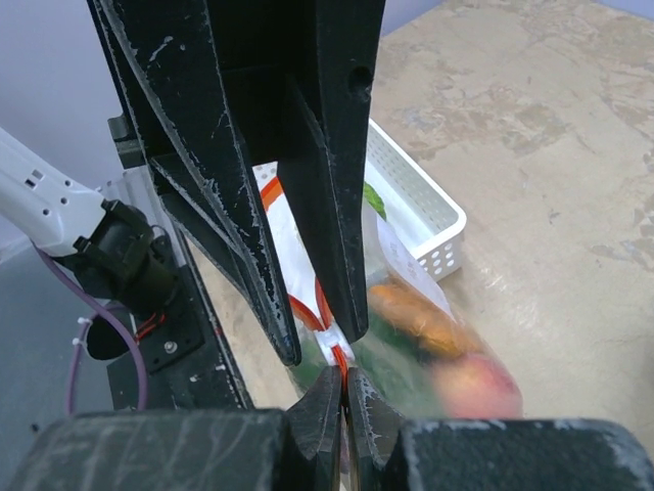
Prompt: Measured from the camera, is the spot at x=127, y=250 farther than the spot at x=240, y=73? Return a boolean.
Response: true

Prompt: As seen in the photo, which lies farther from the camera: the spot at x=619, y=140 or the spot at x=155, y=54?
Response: the spot at x=619, y=140

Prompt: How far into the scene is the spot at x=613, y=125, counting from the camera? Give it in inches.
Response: about 20 in

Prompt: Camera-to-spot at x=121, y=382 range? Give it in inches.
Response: about 20 in

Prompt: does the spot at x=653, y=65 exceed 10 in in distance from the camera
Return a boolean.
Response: true

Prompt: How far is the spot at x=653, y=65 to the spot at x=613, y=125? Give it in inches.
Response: about 5 in

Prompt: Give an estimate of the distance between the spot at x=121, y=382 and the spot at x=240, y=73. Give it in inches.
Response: about 19 in

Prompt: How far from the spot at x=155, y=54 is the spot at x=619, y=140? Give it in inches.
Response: about 22 in

